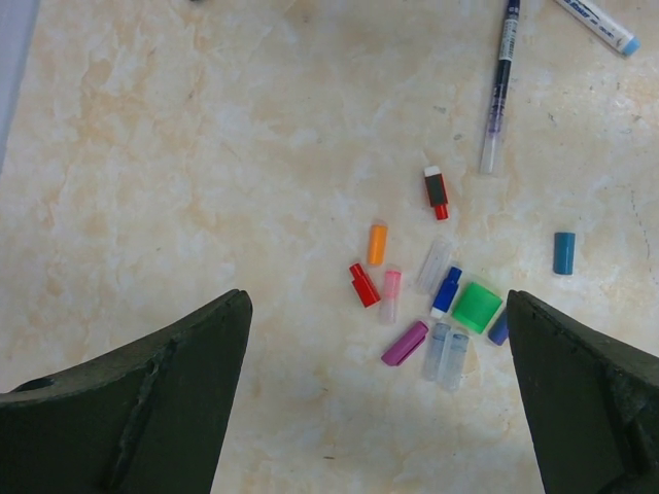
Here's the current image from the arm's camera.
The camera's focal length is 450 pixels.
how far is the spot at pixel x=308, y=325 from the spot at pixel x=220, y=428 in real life around 240 mm
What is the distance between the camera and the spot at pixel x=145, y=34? around 409 mm
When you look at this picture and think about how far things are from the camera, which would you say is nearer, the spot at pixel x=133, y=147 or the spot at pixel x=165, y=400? the spot at pixel x=165, y=400
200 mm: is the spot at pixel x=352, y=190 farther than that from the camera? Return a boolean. true
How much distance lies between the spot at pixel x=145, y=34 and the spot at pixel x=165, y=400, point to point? around 404 mm
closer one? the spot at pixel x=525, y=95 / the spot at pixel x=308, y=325 the spot at pixel x=525, y=95
